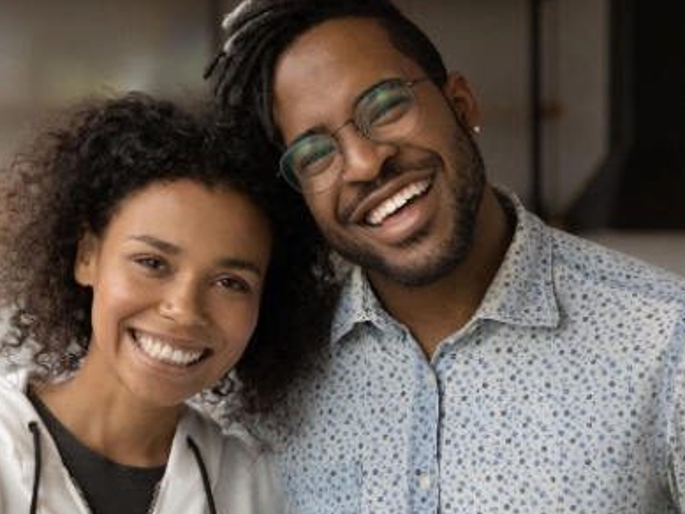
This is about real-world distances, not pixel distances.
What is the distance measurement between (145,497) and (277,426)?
0.66 feet

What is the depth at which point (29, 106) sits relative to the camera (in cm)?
434

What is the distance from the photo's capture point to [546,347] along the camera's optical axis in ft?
4.96

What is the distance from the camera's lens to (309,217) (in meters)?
1.65

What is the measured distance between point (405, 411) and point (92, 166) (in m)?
0.46

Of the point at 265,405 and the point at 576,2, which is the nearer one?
the point at 265,405

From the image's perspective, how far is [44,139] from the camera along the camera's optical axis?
1657 mm

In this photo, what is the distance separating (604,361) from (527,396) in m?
0.09

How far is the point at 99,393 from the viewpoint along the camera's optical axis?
156cm

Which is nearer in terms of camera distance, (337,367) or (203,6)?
(337,367)

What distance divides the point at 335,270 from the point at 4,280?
0.41m

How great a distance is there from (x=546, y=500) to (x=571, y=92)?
3.42 m

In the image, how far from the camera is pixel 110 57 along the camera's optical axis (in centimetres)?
439

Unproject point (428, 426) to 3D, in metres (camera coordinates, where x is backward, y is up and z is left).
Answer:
(-1.51, -0.19, -0.09)

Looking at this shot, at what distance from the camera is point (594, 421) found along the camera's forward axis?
1461 millimetres

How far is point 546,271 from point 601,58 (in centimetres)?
336

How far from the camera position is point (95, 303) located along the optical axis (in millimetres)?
1512

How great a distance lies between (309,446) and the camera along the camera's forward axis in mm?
1622

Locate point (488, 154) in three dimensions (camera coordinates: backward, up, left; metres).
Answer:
(-4.59, 0.34, -0.48)

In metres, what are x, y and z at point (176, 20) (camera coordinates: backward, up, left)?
(-4.40, 0.76, 0.53)

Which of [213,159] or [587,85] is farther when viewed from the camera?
[587,85]
